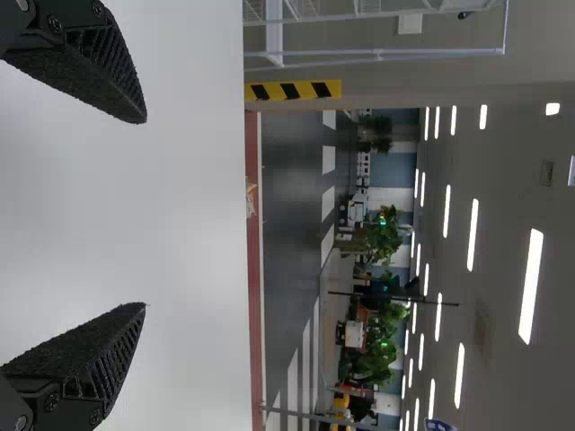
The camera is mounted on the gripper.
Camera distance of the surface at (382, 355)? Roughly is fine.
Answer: It's about 34 ft away.
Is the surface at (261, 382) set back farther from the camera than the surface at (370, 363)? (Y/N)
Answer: N
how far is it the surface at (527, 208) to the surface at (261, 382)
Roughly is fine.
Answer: 11 ft
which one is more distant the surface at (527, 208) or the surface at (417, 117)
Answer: The surface at (417, 117) sits farther back.
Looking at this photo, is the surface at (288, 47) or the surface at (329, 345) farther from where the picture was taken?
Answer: I'd go with the surface at (329, 345).
